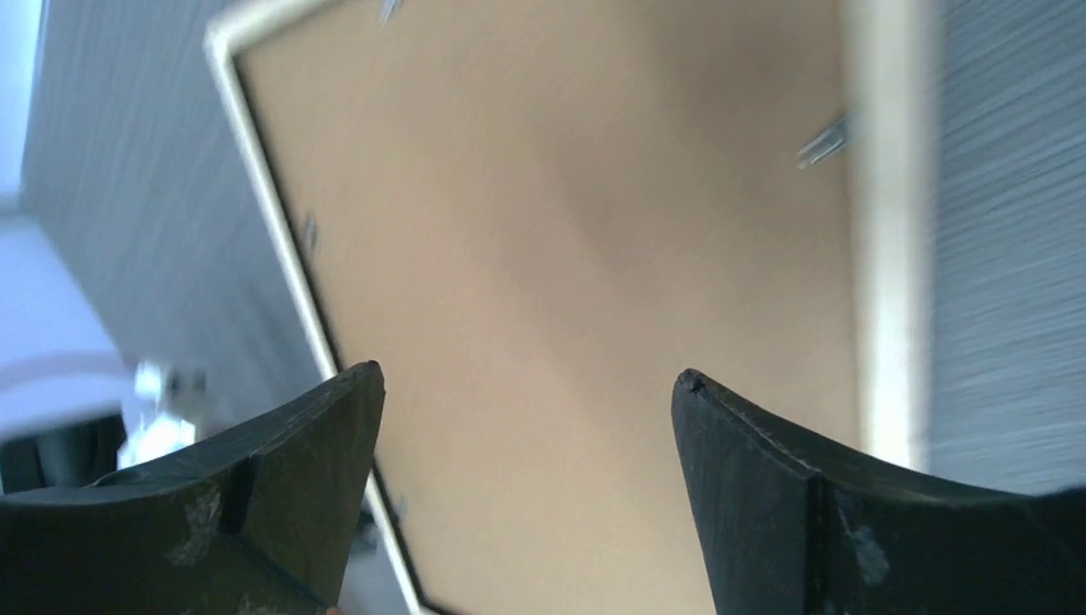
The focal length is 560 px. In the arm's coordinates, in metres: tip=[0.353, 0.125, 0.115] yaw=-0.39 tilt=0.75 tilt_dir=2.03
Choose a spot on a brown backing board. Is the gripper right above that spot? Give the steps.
Brown backing board: pixel (582, 240)
Going straight down, the gripper lands at: (673, 276)
Gap right in the image: about -0.043 m
Gap up in the image: about 0.009 m
Image right, in the arm's axes = (cos(yaw), sin(yaw)) = (cos(-0.39), sin(-0.39)) = (0.925, -0.380)
Image up, in the arm's axes = (-sin(yaw), cos(yaw)) = (0.380, 0.925)
Move = gap right * image right + gap up * image up = -0.043 * (0.925, -0.380) + 0.009 * (0.380, 0.925) = (-0.036, 0.025) m
Target = tip + move = (0.353, 0.125) + (-0.036, 0.025) = (0.317, 0.150) m
Length of the move = sqrt((-0.036)^2 + 0.025^2) = 0.044 m
Lined up (within 0.02 m)? 0.044 >= 0.02, so no
